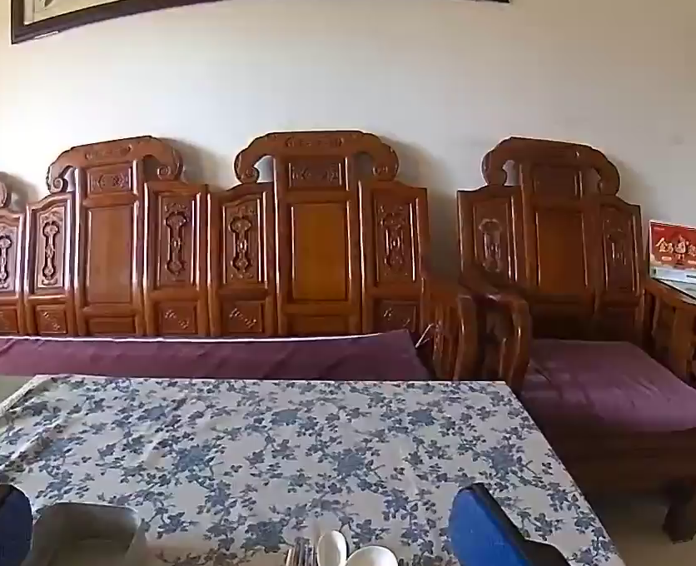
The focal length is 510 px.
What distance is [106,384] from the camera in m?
0.934

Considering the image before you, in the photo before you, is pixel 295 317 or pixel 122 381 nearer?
pixel 122 381

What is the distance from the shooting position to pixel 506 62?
160.4cm

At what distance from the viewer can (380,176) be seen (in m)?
1.625

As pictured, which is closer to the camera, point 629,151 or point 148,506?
point 148,506

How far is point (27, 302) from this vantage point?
1.601 meters

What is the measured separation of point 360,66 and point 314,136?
0.972 ft

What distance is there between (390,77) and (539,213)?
653 mm

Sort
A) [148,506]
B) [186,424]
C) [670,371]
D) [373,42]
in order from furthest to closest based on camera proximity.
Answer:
[373,42], [670,371], [186,424], [148,506]

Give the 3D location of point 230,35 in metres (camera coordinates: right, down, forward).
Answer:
(-0.358, -0.856, 1.578)

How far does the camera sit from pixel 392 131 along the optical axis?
1.650 m

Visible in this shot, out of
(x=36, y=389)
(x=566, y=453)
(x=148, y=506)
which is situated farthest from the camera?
(x=566, y=453)

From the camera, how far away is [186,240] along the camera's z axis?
161.9 cm

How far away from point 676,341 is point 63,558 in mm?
1636

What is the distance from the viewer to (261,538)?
1.731 feet

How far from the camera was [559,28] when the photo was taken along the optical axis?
1.575 metres

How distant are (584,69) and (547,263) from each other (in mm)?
727

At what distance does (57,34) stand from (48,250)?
0.842 metres

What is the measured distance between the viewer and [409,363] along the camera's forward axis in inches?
53.78

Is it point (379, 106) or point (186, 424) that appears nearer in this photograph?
point (186, 424)

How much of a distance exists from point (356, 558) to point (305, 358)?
0.921 m

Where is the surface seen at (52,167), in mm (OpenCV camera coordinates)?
(-1038, -452, 1607)

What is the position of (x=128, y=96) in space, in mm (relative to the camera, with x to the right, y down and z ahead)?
(-733, -682, 1607)
